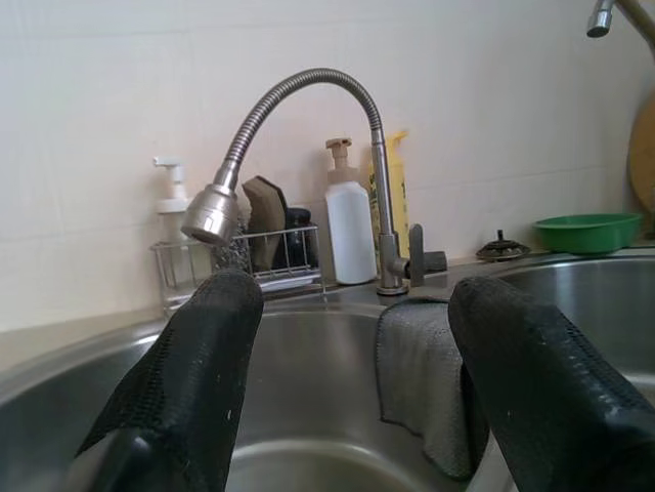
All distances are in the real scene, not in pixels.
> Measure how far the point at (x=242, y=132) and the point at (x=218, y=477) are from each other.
About 34.3 centimeters.
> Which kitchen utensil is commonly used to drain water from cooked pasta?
A colander.
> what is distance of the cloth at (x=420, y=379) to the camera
Approximately 37.1 centimeters.
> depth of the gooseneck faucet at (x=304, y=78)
About 42.1 centimeters.
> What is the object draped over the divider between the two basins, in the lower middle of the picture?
It is a grey cloth.
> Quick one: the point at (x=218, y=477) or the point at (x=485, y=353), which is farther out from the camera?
I think the point at (x=485, y=353).
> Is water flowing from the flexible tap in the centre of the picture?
No, it is not.
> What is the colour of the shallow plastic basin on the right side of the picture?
Green.
